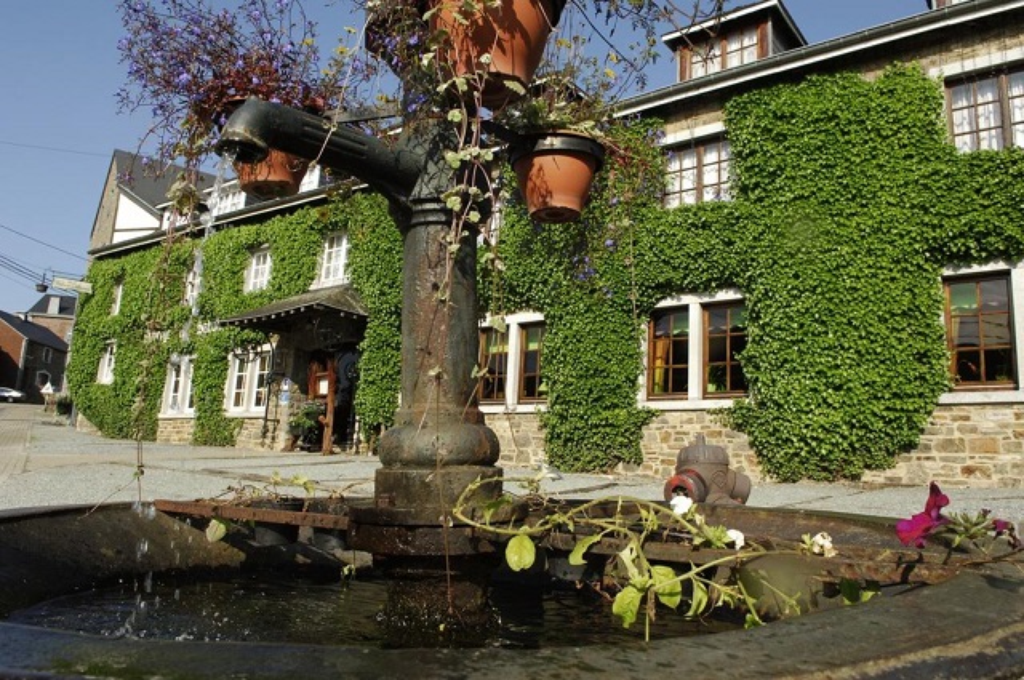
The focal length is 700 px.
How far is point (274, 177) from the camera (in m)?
2.623
